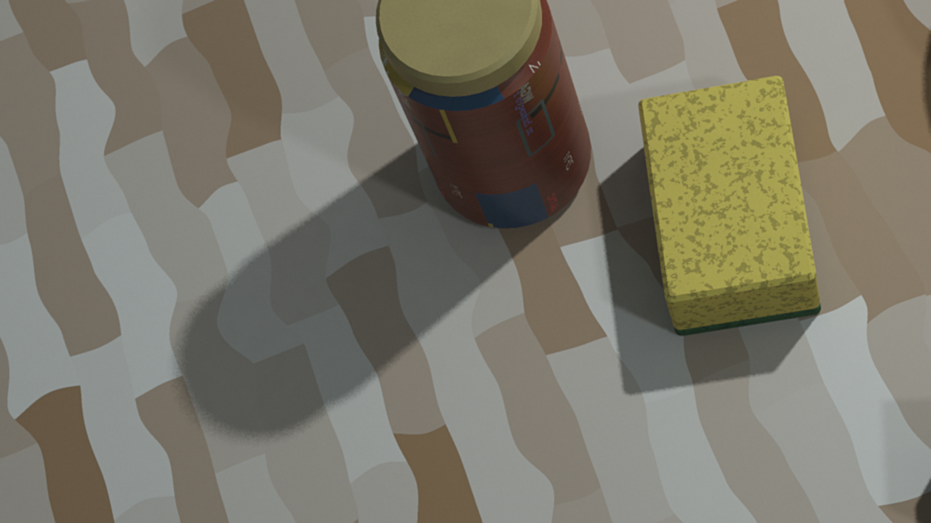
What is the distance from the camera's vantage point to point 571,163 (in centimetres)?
104.7

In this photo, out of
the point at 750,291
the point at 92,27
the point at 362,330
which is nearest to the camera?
the point at 750,291

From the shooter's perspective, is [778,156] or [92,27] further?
[92,27]

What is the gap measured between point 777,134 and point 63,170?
0.329 metres

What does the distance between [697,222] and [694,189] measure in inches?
0.59

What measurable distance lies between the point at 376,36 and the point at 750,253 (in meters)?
0.220

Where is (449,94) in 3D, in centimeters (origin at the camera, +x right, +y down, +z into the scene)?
(-0.6, -6.5, 96.2)

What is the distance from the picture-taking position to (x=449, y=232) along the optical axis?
1.079 m

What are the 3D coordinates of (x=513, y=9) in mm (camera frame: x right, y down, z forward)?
(18, -97, 959)

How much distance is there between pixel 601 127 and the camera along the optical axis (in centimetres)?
108.6

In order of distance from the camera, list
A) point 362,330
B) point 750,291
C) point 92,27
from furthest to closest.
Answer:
point 92,27 → point 362,330 → point 750,291

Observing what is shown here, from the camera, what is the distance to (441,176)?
1.045 meters

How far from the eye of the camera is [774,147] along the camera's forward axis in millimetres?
1023

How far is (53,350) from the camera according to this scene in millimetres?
1092

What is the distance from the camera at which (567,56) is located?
3.621 ft

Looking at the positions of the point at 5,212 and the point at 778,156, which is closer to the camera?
the point at 778,156

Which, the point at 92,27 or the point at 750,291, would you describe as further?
the point at 92,27

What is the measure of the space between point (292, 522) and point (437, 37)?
22.0 centimetres

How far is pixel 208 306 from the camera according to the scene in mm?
1087

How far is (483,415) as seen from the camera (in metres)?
1.042

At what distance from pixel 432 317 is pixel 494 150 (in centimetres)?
9.7

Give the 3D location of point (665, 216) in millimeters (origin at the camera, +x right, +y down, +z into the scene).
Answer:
(82, -19, 1020)

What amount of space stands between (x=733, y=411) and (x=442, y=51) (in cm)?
19.7
